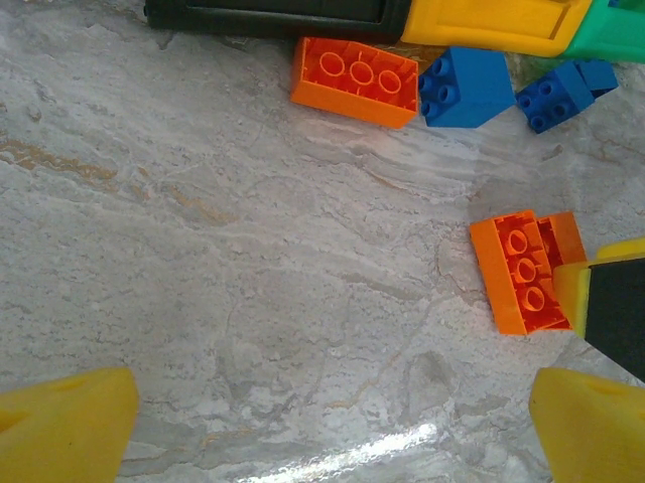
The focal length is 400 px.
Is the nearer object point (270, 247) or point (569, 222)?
point (270, 247)

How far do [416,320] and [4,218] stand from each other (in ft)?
0.615

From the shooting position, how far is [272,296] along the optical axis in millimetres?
183

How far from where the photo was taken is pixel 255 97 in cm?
19.8

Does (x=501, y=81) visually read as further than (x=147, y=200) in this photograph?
Yes

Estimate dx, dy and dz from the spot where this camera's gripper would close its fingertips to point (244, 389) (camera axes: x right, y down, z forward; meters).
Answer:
(-0.037, 0.029, 0.078)

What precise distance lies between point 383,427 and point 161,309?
4.61 inches

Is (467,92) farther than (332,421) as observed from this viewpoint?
Yes

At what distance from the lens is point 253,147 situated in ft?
0.633

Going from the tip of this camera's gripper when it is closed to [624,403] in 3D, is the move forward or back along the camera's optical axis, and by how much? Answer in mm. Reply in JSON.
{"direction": "back", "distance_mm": 22}

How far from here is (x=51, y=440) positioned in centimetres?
6.8

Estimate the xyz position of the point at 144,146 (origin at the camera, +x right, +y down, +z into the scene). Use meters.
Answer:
(-0.081, -0.043, 0.175)

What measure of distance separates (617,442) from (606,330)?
0.430 ft

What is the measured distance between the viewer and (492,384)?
21.7 cm

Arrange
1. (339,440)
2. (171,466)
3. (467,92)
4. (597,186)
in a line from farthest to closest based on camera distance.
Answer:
1. (597,186)
2. (467,92)
3. (339,440)
4. (171,466)

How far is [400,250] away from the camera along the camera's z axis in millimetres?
212

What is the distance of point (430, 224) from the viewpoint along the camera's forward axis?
0.222m

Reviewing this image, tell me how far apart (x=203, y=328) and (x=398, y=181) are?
0.127 metres

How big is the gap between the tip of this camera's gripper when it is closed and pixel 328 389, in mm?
97

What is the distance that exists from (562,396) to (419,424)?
131 mm

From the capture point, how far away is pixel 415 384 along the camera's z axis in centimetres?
20.0

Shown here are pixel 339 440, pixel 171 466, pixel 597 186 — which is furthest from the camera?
pixel 597 186

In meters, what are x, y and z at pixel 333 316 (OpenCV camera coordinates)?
(0.003, 0.036, 0.191)

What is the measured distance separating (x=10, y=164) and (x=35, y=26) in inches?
2.47

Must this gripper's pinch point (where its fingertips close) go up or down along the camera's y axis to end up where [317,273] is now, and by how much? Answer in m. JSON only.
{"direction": "up", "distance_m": 0.020}

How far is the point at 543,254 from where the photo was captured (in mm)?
214

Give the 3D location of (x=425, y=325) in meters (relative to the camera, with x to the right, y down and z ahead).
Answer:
(0.052, 0.044, 0.209)
